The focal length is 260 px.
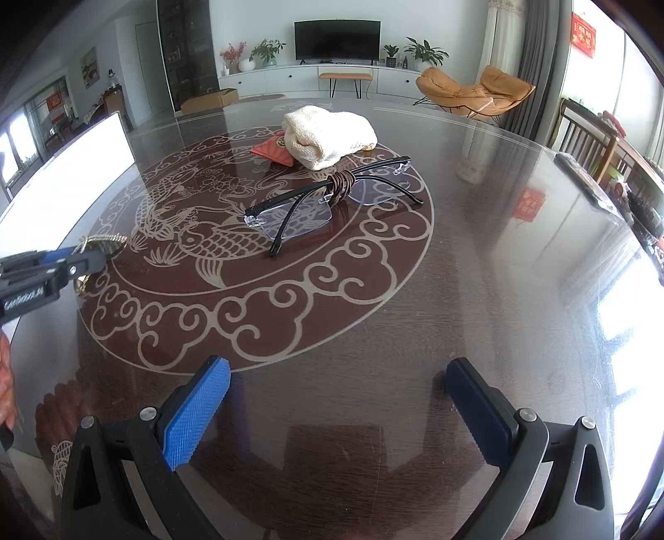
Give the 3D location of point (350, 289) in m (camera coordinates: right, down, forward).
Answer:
(0.008, 0.002, 0.130)

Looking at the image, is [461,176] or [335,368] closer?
[335,368]

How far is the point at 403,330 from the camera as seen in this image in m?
0.117

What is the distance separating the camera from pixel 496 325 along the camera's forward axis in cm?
11.8

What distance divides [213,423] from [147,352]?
5.5cm

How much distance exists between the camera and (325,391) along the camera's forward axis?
99 millimetres

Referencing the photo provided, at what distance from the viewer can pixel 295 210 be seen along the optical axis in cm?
16.3

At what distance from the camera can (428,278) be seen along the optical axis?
0.136 meters

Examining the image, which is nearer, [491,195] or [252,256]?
[252,256]

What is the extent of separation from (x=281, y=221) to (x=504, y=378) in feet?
0.525

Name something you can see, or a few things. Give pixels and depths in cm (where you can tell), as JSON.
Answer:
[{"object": "brown coiled hair tie", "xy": [341, 187]}, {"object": "cream knitted cloth", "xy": [328, 135], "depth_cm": 19.5}, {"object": "red packet", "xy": [274, 150], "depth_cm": 21.0}]

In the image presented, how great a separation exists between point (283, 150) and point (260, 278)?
14.2 cm

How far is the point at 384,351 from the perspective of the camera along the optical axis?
0.362 feet

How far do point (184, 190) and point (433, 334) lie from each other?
242mm

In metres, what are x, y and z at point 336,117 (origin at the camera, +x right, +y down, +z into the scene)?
(0.002, -0.162, 0.209)

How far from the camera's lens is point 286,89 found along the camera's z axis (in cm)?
217.1

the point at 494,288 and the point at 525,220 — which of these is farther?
the point at 525,220

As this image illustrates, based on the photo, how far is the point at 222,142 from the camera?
0.935ft
